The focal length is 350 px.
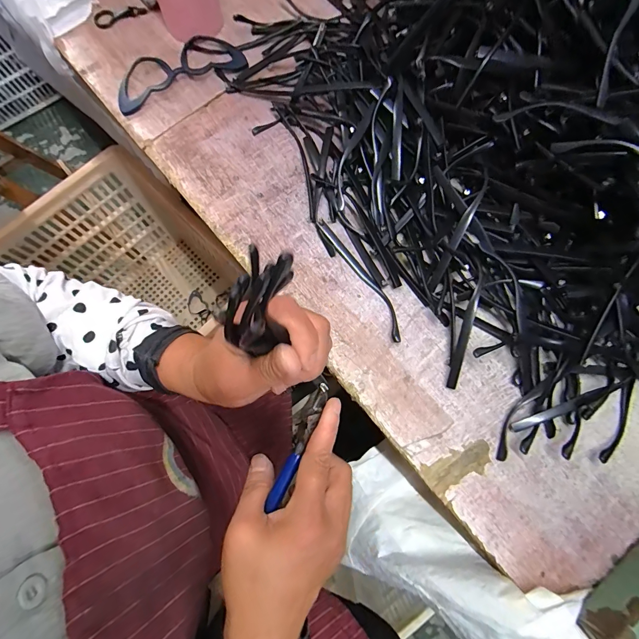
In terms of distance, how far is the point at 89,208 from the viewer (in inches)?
32.77

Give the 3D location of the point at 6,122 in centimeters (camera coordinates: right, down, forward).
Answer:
(-115.3, -72.5, 129.0)

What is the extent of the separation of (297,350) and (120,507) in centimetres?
14.0

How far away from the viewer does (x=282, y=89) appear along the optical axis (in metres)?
0.399

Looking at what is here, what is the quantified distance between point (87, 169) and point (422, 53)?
735 millimetres

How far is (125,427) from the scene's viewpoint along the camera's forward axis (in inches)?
9.39

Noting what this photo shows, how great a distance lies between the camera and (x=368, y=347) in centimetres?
32.4

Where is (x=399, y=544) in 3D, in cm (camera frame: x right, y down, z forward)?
(7.5, 20.9, 33.3)

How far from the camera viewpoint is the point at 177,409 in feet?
1.405

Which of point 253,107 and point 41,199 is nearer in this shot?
point 253,107

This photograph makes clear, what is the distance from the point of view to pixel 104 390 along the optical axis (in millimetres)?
241

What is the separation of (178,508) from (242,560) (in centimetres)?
8.2

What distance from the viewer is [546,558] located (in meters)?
0.283

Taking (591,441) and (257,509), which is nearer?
(257,509)

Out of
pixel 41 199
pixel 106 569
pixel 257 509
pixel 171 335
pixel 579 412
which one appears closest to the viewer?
pixel 106 569

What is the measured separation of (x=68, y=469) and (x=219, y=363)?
0.094m

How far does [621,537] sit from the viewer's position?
286 millimetres

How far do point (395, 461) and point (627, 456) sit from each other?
201 mm

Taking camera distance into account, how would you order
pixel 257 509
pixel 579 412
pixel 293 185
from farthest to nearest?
pixel 293 185
pixel 579 412
pixel 257 509

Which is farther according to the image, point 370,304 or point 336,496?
point 370,304

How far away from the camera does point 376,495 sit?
369 millimetres

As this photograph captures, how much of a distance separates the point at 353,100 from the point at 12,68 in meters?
1.468

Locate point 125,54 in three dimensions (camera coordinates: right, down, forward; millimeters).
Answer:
(-229, -313, 414)
